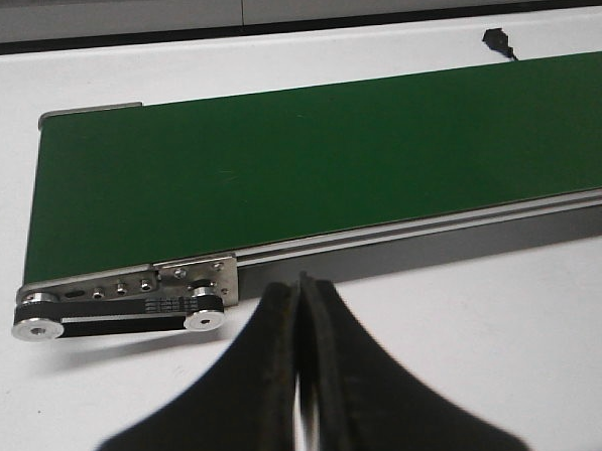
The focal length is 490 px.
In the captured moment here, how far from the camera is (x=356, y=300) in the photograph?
1.257ft

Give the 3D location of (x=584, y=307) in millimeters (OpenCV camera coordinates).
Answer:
(216, 62, 387)

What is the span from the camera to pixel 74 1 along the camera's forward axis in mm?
506

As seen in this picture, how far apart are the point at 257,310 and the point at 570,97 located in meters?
0.418

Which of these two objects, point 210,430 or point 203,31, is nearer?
point 210,430

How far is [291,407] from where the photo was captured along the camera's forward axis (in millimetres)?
80

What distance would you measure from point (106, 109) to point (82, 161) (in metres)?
0.057

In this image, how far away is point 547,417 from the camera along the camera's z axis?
33.9 centimetres

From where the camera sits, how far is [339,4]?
1.869 ft

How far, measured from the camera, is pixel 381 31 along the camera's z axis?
584 millimetres

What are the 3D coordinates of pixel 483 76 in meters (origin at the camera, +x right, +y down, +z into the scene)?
(0.161, -0.132, 0.435)

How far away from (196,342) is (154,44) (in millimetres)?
360

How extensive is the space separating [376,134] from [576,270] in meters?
0.195

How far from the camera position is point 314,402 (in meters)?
0.096

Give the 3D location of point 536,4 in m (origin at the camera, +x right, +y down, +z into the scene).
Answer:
(0.304, -0.285, 0.632)

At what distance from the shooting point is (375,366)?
82 millimetres

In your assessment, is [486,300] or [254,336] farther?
[486,300]

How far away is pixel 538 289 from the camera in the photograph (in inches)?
15.52

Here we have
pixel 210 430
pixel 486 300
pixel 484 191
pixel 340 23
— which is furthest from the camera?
pixel 340 23

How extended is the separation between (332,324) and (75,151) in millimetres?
327

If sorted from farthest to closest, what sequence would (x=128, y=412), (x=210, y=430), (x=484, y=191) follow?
(x=484, y=191) → (x=128, y=412) → (x=210, y=430)

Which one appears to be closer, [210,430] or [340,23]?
[210,430]

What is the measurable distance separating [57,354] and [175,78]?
0.997ft
